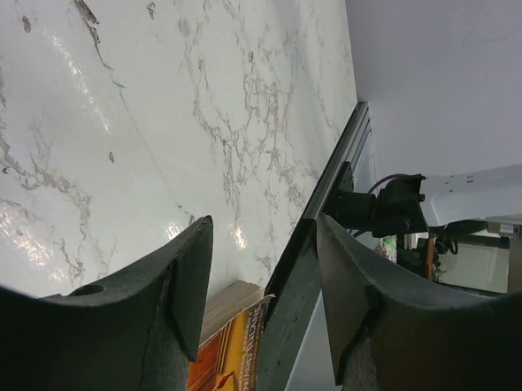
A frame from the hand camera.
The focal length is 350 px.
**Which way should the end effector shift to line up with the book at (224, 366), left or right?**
Left

